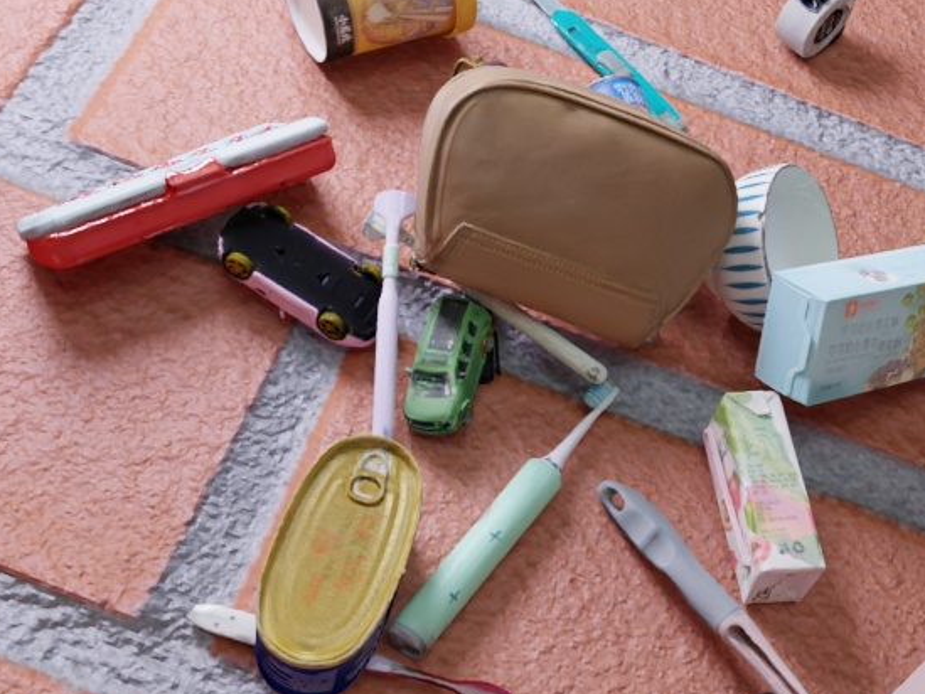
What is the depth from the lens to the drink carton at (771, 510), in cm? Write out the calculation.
Edge pixels: (737, 391), (788, 601)
Real size across the view ≈ 13.4 cm
Apparent size = sqrt((788 - 737)^2 + (601 - 391)^2) = 216 px
Focal length ≈ 1550 px
Depth = focal length * real size / apparent size = 1550 * 13.4 / 216 = 96.2 cm
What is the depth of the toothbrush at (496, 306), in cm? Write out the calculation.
Edge pixels: (364, 217), (604, 381)
Real size across the view ≈ 18.8 cm
Apparent size = sqrt((604 - 364)^2 + (381 - 217)^2) = 291 px
Depth = focal length * real size / apparent size = 1550 * 18.8 / 291 = 100.1 cm
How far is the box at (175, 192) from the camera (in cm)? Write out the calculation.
Edge pixels: (28, 249), (328, 134)
Real size across the view ≈ 20.7 cm
Apparent size = sqrt((328 - 28)^2 + (249 - 134)^2) = 321 px
Depth = focal length * real size / apparent size = 1550 * 20.7 / 321 = 100.0 cm
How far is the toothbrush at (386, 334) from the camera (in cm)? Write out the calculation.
Edge pixels: (396, 190), (374, 434)
Real size across the view ≈ 15.4 cm
Apparent size = sqrt((396 - 374)^2 + (434 - 190)^2) = 245 px
Depth = focal length * real size / apparent size = 1550 * 15.4 / 245 = 97.4 cm
